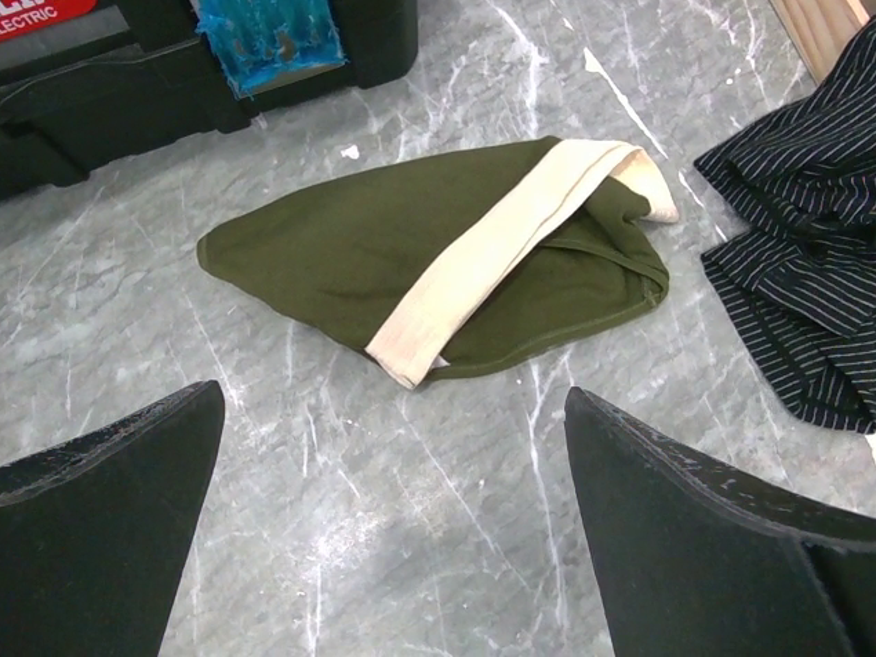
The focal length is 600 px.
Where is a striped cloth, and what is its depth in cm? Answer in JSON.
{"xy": [858, 283], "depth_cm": 30.8}
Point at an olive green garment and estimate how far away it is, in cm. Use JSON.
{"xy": [326, 253], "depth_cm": 34.7}
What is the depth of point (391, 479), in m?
0.339
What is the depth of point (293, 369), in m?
0.363
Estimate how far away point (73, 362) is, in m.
0.375
